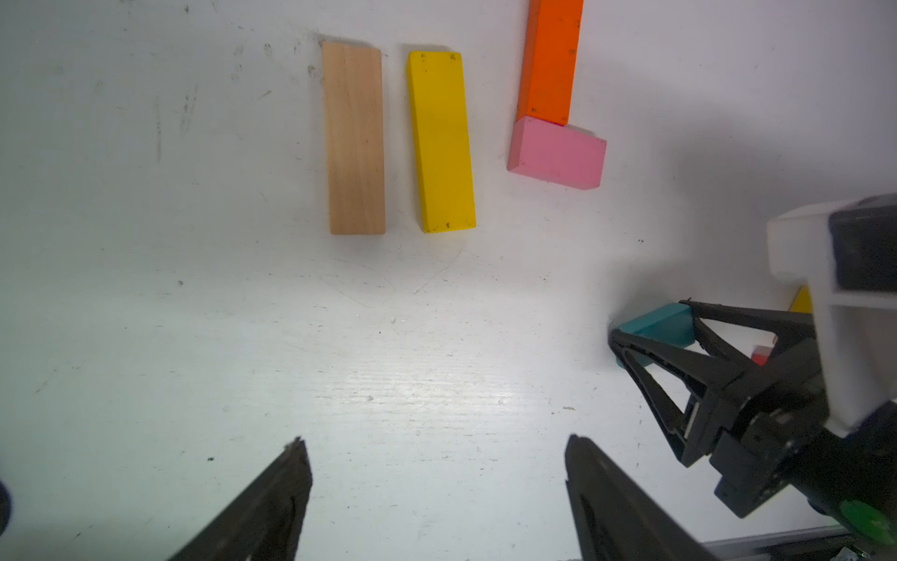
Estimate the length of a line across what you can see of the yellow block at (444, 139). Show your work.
Physical size ≈ 3.0 cm
Edge pixels: (414, 142), (468, 137)
Apparent size = √((468 - 414)² + (142 - 137)²) = 54 px
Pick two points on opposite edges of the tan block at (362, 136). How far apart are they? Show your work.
Physical size ≈ 3.0 cm
Edge pixels: (325, 138), (383, 135)
Apparent size = √((383 - 325)² + (138 - 135)²) = 58 px
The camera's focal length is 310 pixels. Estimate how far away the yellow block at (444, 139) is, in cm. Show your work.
Depth = focal length · physical size / apparent size = 310 · 3.0 / 54 = 17.2 cm
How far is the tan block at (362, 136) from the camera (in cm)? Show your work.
Depth = focal length · physical size / apparent size = 310 · 3.0 / 58 = 16.0 cm
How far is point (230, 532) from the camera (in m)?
0.063
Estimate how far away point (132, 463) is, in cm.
16.2
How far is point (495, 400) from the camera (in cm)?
21.1
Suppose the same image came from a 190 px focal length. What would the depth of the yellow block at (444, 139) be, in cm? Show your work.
Depth = focal length · physical size / apparent size = 190 · 3.0 / 54 = 10.6 cm
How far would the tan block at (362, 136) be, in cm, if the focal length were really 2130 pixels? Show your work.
Depth = focal length · physical size / apparent size = 2130 · 3.0 / 58 = 110.2 cm
